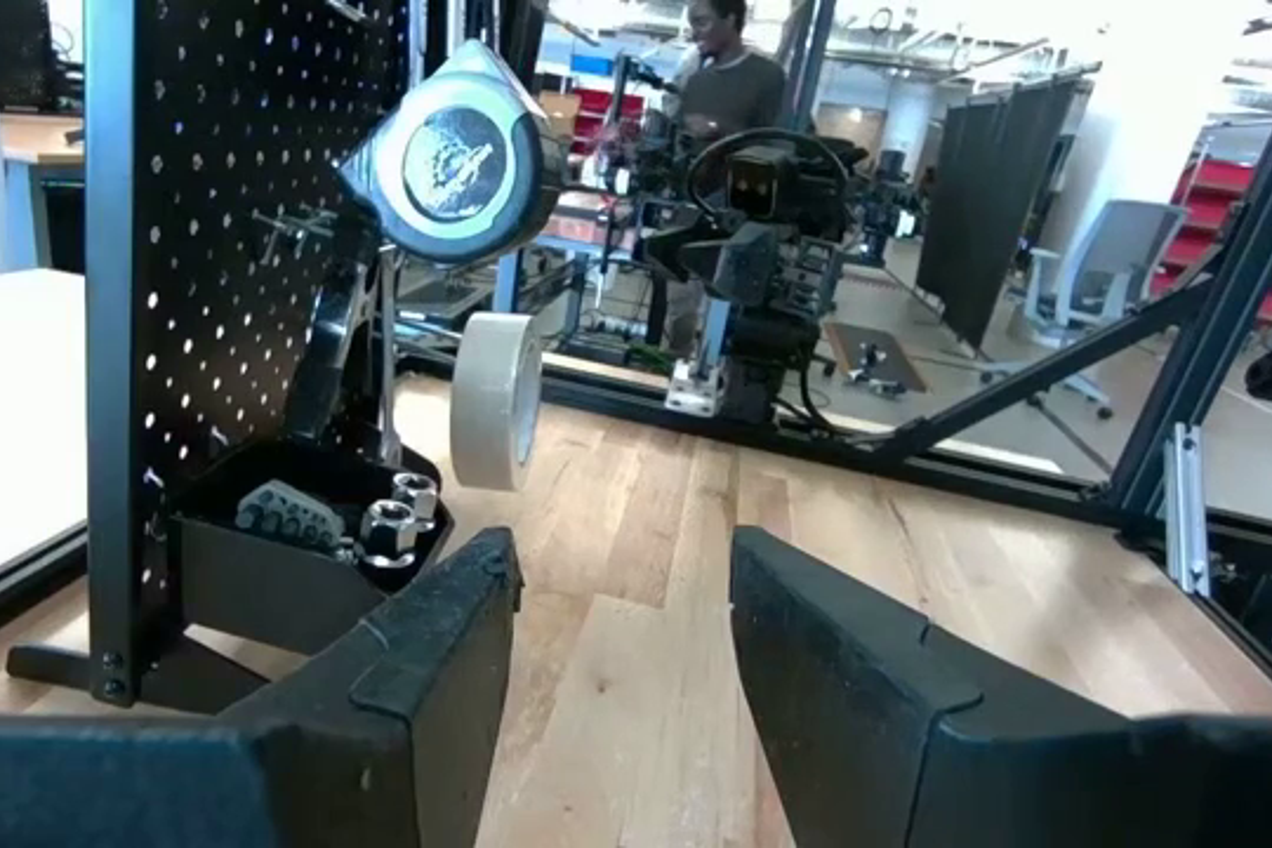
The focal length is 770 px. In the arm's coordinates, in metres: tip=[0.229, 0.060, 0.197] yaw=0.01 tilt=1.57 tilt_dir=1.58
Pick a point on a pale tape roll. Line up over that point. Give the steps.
Pale tape roll: pixel (495, 380)
Where the gripper would land: below the image
Gap right in the image ≈ -0.041 m
Gap up in the image ≈ 0.330 m
Image right, in the arm's axes = (cos(yaw), sin(yaw)) = (cos(0.01), sin(0.01)) = (1.000, 0.010)
Image up, in the arm's axes = (-sin(yaw), cos(yaw)) = (-0.010, 1.000)
Move = gap right * image right + gap up * image up = -0.041 * (1.000, 0.010) + 0.330 * (-0.010, 1.000) = (-0.044, 0.330) m
Target = tip + move = (0.229, 0.060) + (-0.044, 0.330) = (0.185, 0.390) m
Length of the move = sqrt((-0.044)^2 + 0.330^2) = 0.333 m
Lined up before the move (within 0.02 m)? 0.333 >= 0.02, so no
